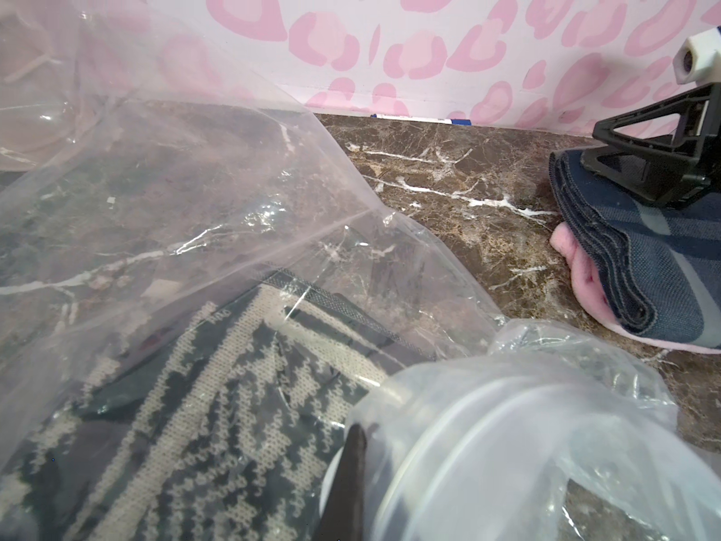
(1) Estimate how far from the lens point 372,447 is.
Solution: 0.083 m
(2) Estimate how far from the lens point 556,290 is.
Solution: 0.313 m
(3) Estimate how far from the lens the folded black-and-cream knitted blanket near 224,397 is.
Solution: 0.155 m
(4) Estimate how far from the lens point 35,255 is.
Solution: 0.217 m
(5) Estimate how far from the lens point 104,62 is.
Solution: 0.297 m
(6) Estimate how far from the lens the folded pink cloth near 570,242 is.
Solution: 0.320 m
